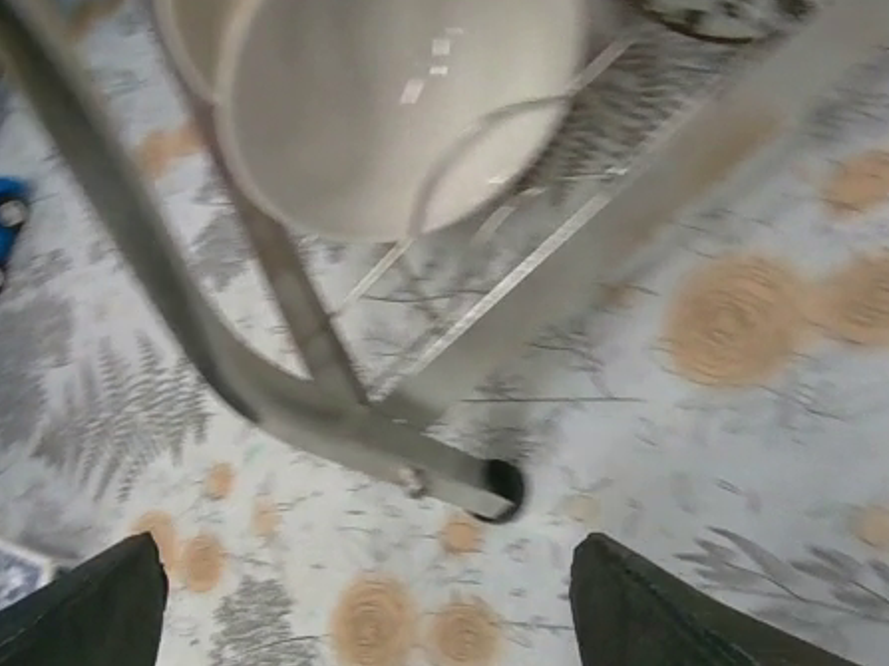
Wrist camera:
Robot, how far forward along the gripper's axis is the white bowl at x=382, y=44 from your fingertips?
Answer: 19.8 centimetres
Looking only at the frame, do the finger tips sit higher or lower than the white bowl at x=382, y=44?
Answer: Lower
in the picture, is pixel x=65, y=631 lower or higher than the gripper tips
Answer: Lower
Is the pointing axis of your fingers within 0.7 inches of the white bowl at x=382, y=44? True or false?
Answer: True
